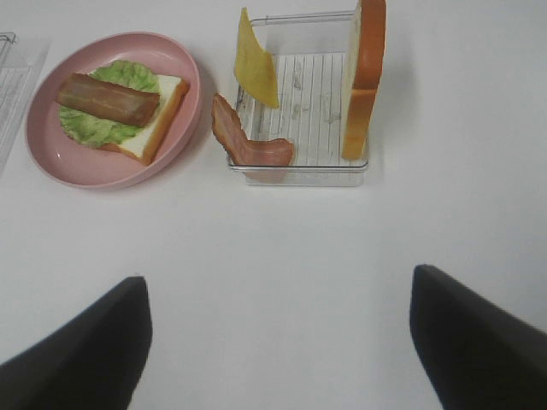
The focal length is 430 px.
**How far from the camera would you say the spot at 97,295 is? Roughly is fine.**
419mm

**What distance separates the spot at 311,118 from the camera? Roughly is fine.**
467mm

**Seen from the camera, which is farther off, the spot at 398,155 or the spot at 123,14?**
the spot at 123,14

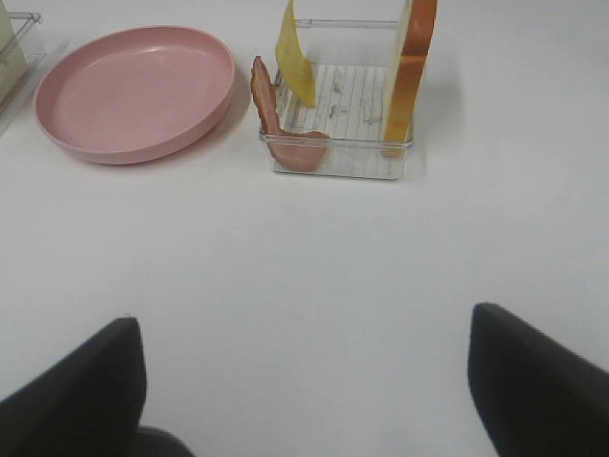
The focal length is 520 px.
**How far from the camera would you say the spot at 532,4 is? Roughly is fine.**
633mm

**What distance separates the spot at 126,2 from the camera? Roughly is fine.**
689mm

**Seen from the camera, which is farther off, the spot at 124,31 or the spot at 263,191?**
the spot at 124,31

